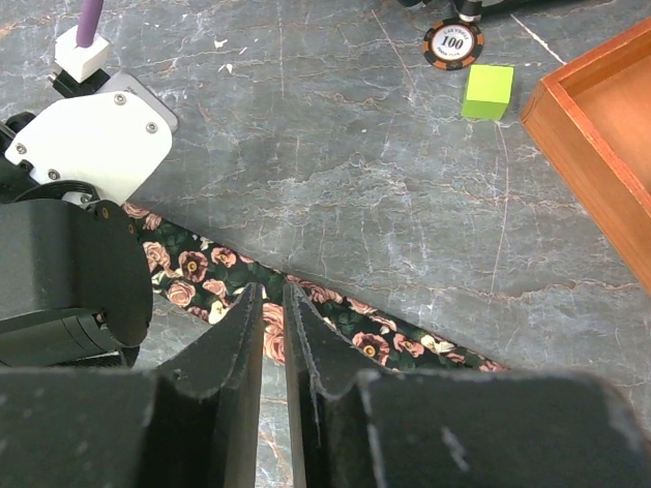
In the gripper's forward direction, the gap from the tips to the small green cube measures 171 millimeters.
From the end effector fingertips to the chip it is 258 millimeters.
With respect to the gripper tips, the lateral displacement of the small green cube is 134 millimeters to the right.
